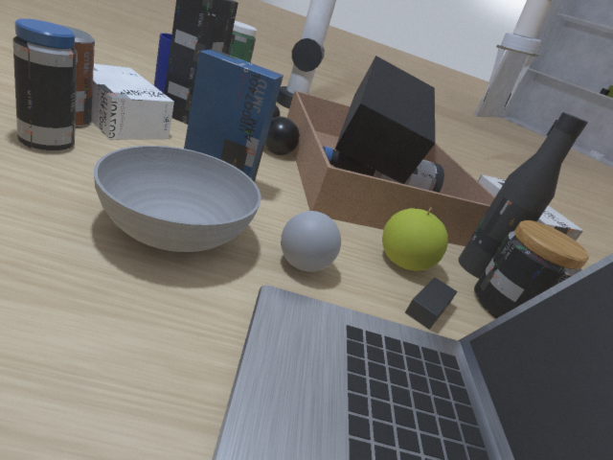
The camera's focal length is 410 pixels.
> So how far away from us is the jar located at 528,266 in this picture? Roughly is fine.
~456 mm
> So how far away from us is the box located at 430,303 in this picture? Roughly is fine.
~442 mm
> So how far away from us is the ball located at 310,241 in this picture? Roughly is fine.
~417 mm
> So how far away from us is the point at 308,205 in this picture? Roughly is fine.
~597 mm
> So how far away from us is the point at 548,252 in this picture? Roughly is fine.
~444 mm
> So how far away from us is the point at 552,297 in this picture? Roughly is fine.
~372 mm
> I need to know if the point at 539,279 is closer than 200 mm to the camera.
no
